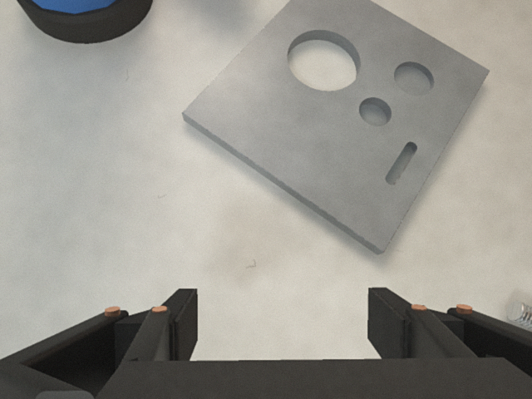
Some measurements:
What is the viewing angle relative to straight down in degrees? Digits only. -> 19
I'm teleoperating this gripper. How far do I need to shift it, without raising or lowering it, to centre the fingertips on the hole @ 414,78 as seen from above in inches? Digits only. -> 7
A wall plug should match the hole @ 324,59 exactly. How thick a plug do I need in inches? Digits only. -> 2
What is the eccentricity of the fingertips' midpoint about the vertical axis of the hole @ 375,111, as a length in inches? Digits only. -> 6
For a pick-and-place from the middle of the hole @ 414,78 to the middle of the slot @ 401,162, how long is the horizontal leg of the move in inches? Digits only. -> 3
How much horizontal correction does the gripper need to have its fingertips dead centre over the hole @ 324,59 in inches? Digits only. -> 7
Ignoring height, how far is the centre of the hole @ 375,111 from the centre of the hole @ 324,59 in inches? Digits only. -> 2
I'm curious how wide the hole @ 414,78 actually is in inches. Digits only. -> 1
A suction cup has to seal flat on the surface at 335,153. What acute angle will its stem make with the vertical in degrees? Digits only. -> 0
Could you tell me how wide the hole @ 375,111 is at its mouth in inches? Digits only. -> 1
